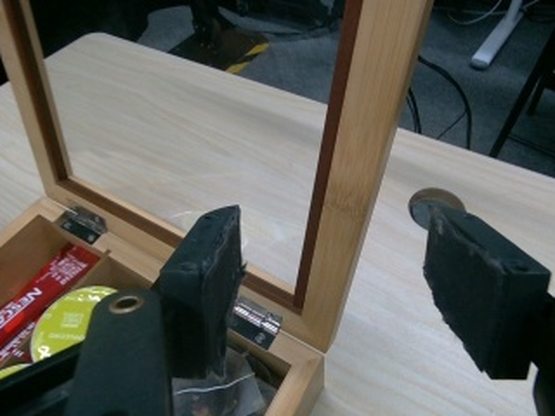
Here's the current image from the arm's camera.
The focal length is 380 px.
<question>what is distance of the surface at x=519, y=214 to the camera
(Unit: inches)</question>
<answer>About 12.4 in.</answer>
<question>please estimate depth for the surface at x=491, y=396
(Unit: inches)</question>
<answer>Close to 9.3 in.</answer>
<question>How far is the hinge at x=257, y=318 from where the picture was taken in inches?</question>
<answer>Close to 8.2 in.</answer>
